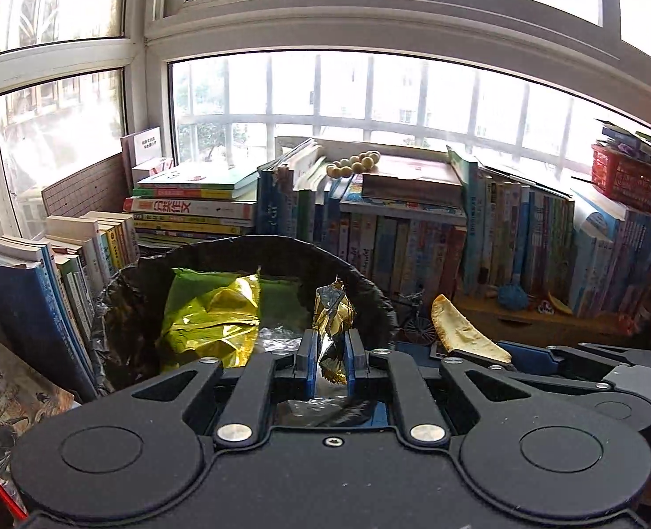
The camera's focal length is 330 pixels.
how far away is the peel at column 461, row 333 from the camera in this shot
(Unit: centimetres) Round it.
23 centimetres
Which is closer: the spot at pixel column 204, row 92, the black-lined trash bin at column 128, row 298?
the black-lined trash bin at column 128, row 298
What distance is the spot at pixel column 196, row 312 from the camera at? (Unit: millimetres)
328 millimetres
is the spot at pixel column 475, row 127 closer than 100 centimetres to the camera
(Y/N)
Y
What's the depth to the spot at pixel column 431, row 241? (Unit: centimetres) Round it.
52 centimetres
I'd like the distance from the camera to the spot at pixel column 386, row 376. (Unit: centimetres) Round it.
10 centimetres
